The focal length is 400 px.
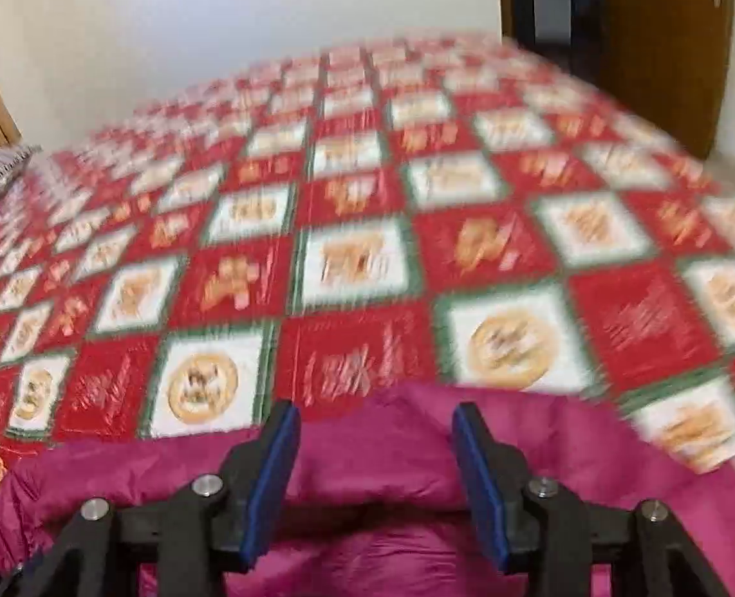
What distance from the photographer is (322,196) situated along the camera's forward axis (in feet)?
1.17

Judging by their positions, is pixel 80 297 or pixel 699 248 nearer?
pixel 699 248

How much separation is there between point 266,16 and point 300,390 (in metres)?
1.83

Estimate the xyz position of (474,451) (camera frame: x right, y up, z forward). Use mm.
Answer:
(26, -37, 89)

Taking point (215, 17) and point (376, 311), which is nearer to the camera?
point (376, 311)

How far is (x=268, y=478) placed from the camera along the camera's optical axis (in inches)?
3.17

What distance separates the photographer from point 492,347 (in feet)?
0.72

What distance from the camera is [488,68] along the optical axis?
57.0cm

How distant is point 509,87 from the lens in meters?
0.49

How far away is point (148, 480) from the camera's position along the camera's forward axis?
14.8cm

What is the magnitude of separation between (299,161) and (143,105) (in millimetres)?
1728

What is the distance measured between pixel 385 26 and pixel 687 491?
1.96 meters

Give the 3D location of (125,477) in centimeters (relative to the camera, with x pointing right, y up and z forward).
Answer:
(-11.9, -8.6, 15.2)

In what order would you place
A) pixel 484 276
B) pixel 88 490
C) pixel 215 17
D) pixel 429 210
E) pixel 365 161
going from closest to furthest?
pixel 88 490, pixel 484 276, pixel 429 210, pixel 365 161, pixel 215 17

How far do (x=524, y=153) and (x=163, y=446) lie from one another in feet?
1.29

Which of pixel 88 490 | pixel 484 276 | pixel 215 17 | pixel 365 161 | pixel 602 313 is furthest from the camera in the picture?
pixel 215 17

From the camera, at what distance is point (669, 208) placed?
0.28m

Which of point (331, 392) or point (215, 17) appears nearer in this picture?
point (331, 392)

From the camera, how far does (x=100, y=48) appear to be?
1.27 meters

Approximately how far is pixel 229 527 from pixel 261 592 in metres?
0.11

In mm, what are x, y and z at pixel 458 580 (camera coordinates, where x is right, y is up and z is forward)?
(34, -106, 119)

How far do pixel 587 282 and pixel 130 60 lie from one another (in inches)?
80.35

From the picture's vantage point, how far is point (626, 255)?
0.815 ft
